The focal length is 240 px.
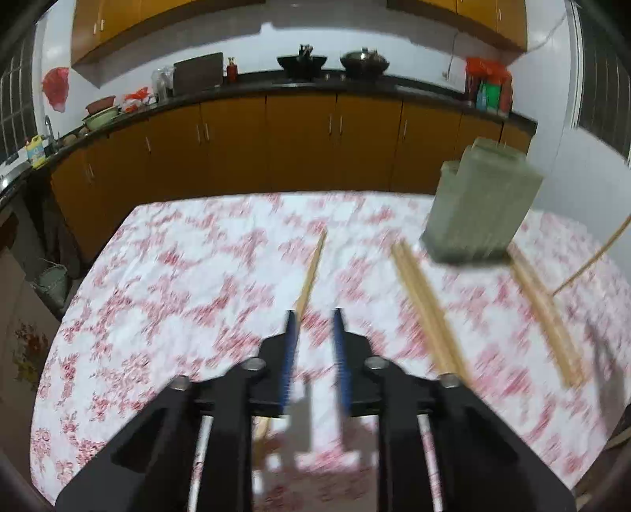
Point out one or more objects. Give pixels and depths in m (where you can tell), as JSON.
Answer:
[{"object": "floral tablecloth", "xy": [178, 276], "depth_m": 0.244}, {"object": "single chopstick", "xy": [314, 268], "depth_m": 0.261}, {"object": "pale green utensil holder", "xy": [480, 205], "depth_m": 0.209}, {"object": "thin stick", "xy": [592, 262]}]

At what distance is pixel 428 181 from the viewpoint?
145.2 centimetres

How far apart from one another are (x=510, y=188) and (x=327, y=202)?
0.26 m

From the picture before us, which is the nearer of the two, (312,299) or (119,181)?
(312,299)

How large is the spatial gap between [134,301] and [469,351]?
348mm

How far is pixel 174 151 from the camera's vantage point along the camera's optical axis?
3.991 feet

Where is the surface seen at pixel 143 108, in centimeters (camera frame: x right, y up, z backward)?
(-121.4, 104.7, -116.4)

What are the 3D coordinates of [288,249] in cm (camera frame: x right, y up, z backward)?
(-3.1, 0.7, -28.1)

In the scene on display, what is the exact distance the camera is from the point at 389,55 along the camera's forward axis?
1.30m

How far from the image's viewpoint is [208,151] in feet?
4.11

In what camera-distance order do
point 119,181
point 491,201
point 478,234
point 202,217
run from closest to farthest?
point 491,201 → point 478,234 → point 202,217 → point 119,181

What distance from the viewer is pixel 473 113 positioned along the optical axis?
1.10 meters

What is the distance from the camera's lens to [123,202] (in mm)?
1344

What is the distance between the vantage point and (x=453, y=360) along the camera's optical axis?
17.5cm

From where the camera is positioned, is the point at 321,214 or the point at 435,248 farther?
the point at 321,214

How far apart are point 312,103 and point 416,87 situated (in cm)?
102.4

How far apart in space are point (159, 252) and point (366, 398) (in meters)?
0.31

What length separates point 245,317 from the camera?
21.1cm
